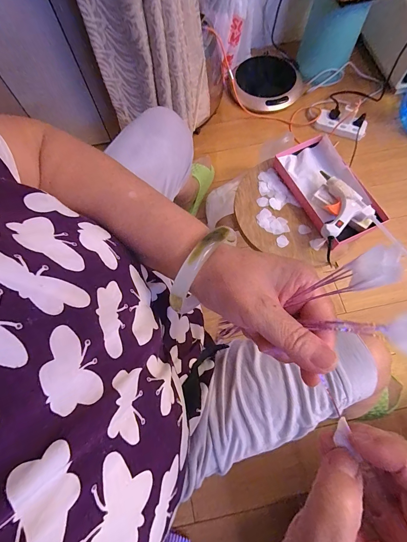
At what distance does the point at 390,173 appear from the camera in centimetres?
91.2

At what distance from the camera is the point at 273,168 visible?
59.0 centimetres

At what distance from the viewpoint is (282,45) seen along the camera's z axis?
3.532ft

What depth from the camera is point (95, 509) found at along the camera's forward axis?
0.154 meters

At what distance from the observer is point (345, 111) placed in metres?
0.934

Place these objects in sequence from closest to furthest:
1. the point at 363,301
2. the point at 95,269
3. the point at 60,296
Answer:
the point at 60,296, the point at 95,269, the point at 363,301

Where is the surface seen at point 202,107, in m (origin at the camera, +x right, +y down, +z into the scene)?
(-0.003, -0.501, 0.853)

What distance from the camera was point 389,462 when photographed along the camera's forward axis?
141mm

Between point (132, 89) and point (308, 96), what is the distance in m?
0.650

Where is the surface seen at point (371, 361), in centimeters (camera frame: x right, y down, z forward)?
(18.7, 10.0, 31.9)

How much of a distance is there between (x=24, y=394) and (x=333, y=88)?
1254 millimetres

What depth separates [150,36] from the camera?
0.603 metres

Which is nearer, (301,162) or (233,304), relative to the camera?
(233,304)

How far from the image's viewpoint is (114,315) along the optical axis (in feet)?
0.628

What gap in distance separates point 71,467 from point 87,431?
1.7cm

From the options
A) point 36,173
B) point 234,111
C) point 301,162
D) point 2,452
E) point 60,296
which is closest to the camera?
point 2,452

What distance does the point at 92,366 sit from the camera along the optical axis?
0.174 m

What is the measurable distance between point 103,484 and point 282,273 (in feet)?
0.537

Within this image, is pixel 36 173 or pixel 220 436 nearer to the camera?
pixel 36 173

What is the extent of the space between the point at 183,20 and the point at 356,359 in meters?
0.757

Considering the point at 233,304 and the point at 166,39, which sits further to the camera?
the point at 166,39

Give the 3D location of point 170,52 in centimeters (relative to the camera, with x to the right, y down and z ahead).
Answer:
(-7.6, -50.0, 63.5)

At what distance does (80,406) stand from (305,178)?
0.560m
